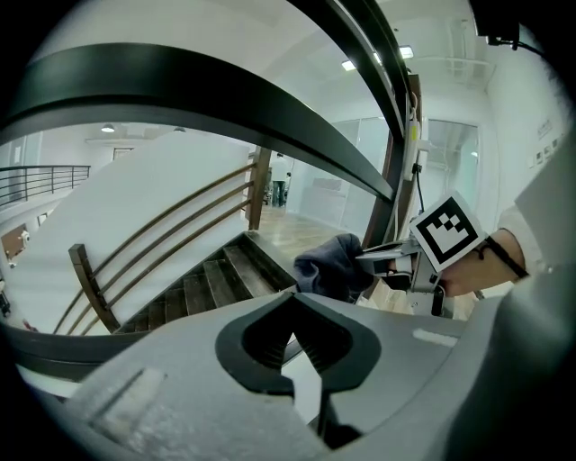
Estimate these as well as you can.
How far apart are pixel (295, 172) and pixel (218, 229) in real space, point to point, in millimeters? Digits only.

2417

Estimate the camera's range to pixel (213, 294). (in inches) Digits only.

36.2

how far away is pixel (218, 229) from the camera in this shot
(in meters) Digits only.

1.382

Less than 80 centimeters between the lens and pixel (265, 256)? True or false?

false

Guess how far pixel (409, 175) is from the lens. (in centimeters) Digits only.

35.0

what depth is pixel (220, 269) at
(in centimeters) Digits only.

124.2

